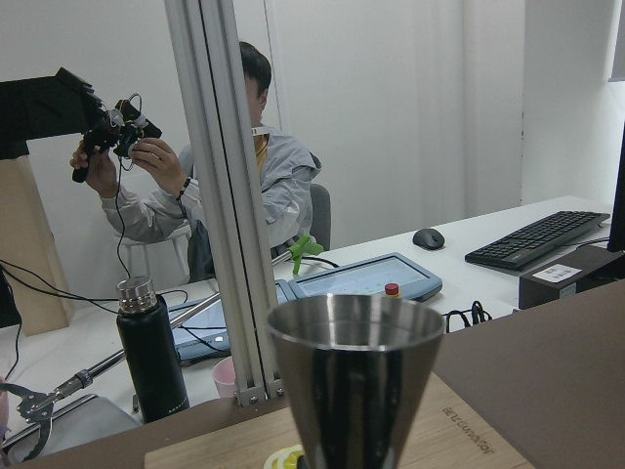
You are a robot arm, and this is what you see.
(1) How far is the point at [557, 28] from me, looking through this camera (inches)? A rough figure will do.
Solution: Depth: 78 inches.
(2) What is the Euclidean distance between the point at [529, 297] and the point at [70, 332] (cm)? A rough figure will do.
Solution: I get 98 centimeters.
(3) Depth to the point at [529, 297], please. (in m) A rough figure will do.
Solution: It's roughly 0.85 meters from the lens.
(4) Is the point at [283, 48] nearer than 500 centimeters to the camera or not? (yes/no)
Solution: Yes.
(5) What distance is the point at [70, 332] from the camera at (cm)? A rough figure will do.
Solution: Depth: 103 centimeters.
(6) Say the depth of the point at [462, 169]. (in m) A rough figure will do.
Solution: Its depth is about 2.46 meters.
